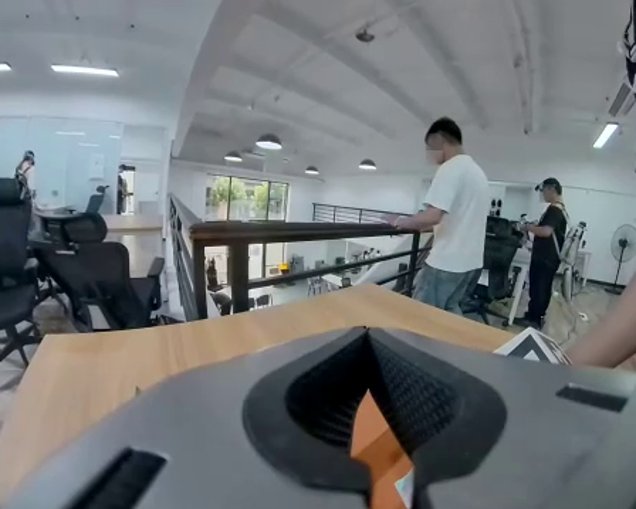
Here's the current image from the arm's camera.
Prompt: Find a railing. Give the pixel, then the depth in feet. Answer "null" if you can't see it.
Response: 267,231, 2.8 feet

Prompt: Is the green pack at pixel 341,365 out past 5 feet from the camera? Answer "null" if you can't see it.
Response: null

Prompt: Along the viewing direction, how far away is point 474,129?
Response: 13.5 feet

